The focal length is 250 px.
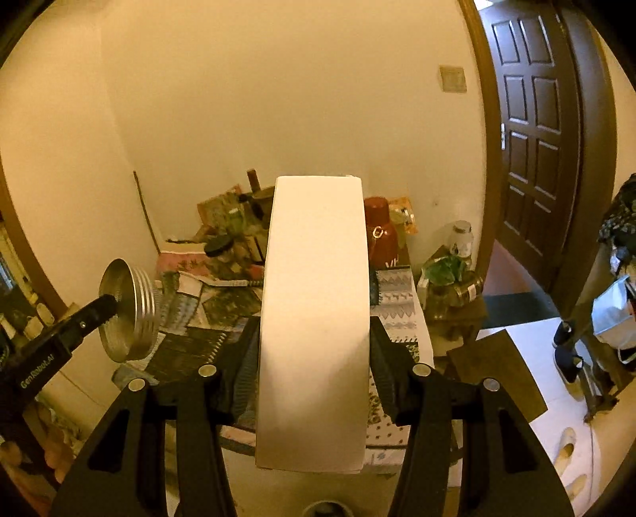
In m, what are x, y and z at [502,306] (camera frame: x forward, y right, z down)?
(1.137, 1.159, 0.261)

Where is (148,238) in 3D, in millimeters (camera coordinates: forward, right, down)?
(1052, -839, -129)

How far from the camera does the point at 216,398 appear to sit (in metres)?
0.063

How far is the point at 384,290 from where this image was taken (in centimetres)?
54.6

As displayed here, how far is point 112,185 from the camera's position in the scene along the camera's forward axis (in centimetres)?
81.3

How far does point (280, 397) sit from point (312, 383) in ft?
0.049

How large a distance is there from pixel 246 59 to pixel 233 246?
0.637 meters

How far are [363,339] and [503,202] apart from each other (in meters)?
2.056

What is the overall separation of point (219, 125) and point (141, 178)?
549 millimetres

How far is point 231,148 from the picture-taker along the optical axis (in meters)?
0.800

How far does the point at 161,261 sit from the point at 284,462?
0.837m

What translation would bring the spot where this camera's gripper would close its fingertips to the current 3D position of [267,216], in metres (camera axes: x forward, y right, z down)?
(0.496, -0.117, -0.158)

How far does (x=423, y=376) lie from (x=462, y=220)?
0.896m

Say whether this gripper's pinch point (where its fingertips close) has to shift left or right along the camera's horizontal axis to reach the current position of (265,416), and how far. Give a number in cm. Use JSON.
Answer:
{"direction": "left", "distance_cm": 2.1}

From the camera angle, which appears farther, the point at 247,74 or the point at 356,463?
the point at 247,74

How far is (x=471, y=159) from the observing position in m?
0.637

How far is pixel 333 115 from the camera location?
670mm

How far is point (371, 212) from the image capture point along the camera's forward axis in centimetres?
49.8

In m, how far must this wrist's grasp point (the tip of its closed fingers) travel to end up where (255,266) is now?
0.541

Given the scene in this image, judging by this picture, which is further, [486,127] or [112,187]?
[112,187]

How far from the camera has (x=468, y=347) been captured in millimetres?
609

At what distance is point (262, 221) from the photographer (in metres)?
0.637

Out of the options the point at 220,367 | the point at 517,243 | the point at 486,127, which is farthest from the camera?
the point at 517,243

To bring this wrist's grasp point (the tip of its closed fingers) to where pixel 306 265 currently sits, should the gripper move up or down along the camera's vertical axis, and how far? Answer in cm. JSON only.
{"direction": "up", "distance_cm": 3.6}

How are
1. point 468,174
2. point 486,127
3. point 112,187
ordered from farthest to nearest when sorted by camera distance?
point 112,187
point 468,174
point 486,127

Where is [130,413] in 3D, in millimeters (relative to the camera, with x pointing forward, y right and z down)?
(44, -50, 41)

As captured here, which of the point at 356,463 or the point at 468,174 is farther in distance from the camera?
the point at 468,174
